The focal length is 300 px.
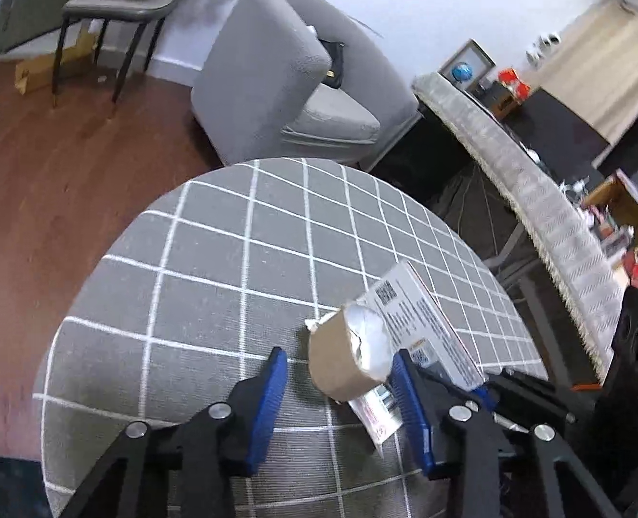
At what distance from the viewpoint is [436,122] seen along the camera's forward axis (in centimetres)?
128.1

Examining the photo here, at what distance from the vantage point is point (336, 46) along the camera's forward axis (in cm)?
100.8

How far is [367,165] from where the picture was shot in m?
1.518

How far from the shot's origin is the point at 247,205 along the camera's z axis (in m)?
0.172

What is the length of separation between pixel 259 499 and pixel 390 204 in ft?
0.860

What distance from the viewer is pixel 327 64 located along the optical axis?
1.953 feet

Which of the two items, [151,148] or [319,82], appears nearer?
[319,82]

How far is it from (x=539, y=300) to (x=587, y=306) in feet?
1.204

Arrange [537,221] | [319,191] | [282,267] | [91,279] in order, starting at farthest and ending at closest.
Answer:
[537,221] > [319,191] > [282,267] > [91,279]

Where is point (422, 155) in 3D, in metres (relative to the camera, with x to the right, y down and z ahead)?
(0.541, -0.563, 1.453)

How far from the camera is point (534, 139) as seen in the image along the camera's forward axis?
1.141 meters

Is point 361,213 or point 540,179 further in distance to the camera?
point 540,179

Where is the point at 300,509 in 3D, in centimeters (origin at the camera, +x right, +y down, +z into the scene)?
(-1.0, 9.9, 8.7)

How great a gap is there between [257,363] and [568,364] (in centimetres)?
113.1

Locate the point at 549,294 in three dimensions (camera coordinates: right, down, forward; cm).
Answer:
(86.6, 11.8, 86.4)

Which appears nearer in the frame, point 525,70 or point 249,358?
point 249,358

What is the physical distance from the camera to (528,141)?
1.175 metres

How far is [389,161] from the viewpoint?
1.479 meters

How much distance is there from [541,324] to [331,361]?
1.135 meters

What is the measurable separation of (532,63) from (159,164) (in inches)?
78.85

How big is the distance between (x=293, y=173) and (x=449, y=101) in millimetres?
1310

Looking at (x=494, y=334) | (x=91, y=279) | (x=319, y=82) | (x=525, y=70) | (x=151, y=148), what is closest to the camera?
(x=91, y=279)

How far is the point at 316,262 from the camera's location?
177mm
